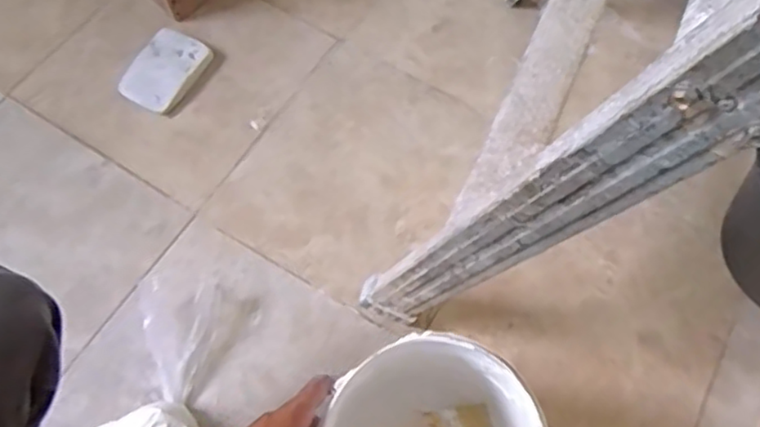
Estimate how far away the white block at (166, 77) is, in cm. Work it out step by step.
Edges: (192, 37), (136, 105)
Physical span ≈ 11.2 cm
Span in the image = √((192 - 136)² + (105 - 37)²) = 88 px
Focal length ≈ 660 px
Distance from the camera = focal length × physical span / span in the image = 660 × 11.2 / 88 = 84.0 cm
